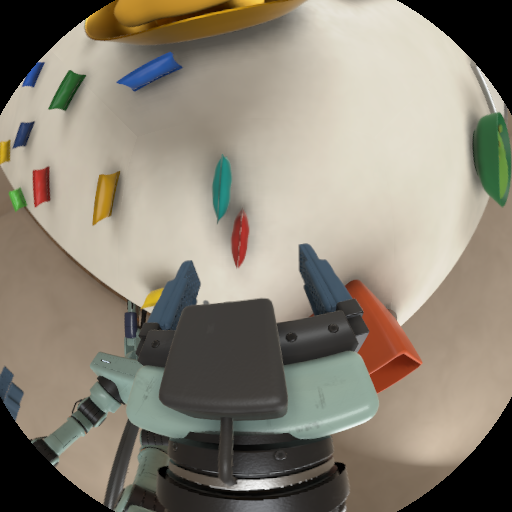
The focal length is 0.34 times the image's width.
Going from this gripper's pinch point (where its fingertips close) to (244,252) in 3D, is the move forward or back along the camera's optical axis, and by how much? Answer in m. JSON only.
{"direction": "forward", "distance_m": 0.049}

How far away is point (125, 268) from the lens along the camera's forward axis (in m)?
0.247

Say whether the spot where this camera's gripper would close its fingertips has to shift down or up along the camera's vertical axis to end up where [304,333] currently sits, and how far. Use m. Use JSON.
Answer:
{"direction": "down", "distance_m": 0.023}

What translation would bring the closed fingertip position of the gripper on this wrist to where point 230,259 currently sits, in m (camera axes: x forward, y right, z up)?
(0.090, -0.028, 0.003)

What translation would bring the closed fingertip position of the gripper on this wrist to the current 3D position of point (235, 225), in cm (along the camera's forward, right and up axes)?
(3.3, -1.4, 4.2)

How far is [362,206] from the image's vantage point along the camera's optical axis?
0.710ft

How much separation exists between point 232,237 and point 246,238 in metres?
0.016

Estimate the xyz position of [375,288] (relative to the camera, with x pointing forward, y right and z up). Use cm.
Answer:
(29.7, 24.3, -6.6)

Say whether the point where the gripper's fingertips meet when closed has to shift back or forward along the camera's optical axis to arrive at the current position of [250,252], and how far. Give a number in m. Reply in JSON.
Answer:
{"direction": "forward", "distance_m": 0.087}

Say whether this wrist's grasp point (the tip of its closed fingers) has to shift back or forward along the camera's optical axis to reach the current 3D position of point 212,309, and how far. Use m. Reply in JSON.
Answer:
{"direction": "back", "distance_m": 0.105}

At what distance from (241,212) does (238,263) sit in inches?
2.35

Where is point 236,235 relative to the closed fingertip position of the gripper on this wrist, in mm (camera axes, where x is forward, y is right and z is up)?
(36, -13, 31)

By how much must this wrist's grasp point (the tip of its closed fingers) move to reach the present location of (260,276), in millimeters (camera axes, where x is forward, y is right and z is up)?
(107, 15, -23)

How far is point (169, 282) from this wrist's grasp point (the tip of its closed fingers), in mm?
69

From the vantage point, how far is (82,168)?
15.6 cm

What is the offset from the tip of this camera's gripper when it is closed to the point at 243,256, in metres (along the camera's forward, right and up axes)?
(0.051, -0.006, 0.008)

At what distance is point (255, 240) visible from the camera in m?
0.236

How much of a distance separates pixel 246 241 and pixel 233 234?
0.69 inches

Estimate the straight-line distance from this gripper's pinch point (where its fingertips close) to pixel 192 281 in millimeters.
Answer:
50

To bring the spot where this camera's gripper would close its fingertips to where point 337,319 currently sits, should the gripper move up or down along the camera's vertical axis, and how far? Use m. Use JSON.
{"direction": "down", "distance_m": 0.019}
